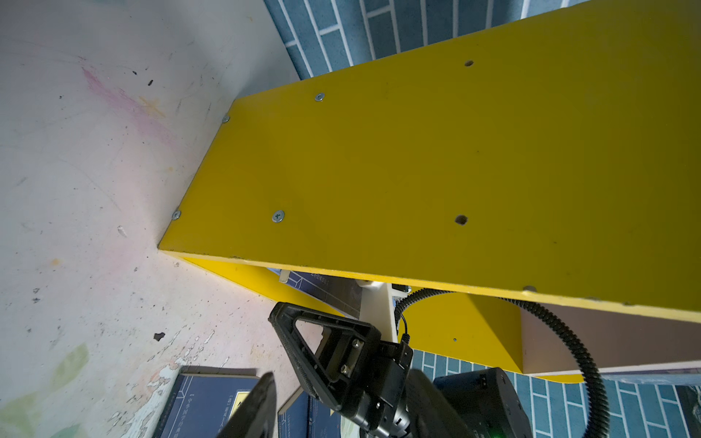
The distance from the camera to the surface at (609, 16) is 16.0 cm.
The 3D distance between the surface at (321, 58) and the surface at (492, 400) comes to 49.9 cm.
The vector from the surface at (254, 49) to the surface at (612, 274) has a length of 43.2 cm.
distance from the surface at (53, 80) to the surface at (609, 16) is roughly 38.5 cm
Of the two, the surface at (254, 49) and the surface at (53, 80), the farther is the surface at (254, 49).
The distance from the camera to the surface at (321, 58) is 43.1 cm.
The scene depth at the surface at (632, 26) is 15.1 cm.
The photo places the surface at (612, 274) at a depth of 10.7 cm.
